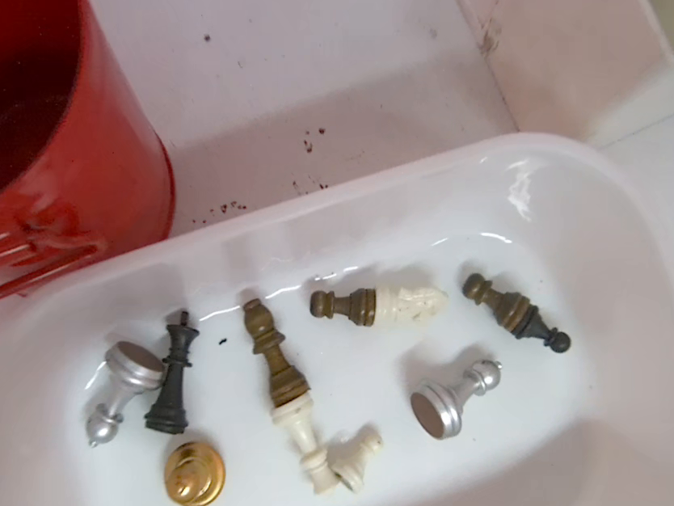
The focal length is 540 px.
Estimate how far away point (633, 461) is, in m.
0.238
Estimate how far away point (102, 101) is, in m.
0.146
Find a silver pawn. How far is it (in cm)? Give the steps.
Pixel: (132, 364)
Edges: (86, 421), (148, 351)
Span in the image = √((148 − 86)² + (421 − 351)²) = 94 px
Real span ≈ 4.1 cm
Distance = focal length × real span / span in the image = 540 × 4.1 / 94 = 23.6 cm
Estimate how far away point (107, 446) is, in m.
0.235
